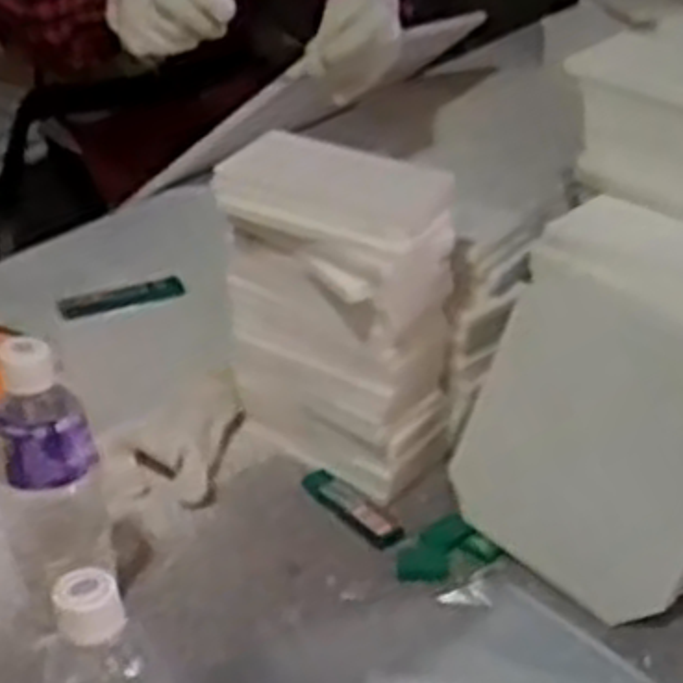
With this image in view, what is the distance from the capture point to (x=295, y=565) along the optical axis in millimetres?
965

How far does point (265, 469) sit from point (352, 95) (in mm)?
518

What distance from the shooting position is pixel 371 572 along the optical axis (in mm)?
949

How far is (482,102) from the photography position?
1607 mm

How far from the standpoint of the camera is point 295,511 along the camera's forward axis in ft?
3.30

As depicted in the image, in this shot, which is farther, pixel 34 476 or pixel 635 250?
pixel 635 250

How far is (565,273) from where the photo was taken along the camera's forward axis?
946mm

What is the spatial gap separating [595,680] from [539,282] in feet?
0.98

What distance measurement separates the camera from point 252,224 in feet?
3.15

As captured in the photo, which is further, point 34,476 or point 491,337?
point 491,337

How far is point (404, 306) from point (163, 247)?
47.7 centimetres

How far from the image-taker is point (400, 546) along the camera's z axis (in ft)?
3.18

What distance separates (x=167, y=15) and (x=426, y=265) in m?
0.49

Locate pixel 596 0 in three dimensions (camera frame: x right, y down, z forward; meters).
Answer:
(0.353, -0.464, 1.854)

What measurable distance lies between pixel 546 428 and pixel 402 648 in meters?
0.20

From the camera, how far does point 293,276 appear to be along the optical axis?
0.98m

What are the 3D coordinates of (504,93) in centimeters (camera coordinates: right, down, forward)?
(19.2, -28.8, 157.5)

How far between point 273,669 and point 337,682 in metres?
0.05

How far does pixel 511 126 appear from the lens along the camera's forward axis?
1.59 meters

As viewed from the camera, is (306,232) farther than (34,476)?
Yes

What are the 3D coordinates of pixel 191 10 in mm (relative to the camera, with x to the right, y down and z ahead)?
(-137, -305, 1293)
